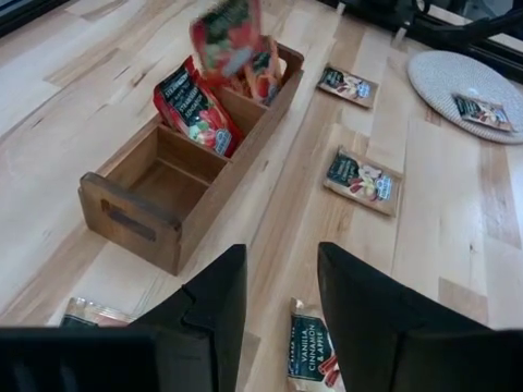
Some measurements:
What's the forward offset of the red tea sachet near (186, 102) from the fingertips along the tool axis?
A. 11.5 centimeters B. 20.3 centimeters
B
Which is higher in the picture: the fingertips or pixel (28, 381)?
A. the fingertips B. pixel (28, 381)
A
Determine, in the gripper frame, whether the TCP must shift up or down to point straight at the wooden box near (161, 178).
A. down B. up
A
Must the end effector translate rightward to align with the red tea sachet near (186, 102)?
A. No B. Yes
A
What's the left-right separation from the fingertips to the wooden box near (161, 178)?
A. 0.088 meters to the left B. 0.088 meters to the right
A
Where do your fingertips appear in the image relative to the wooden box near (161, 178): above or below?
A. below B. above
A
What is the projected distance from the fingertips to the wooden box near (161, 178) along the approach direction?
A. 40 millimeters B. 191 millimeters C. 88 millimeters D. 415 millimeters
B
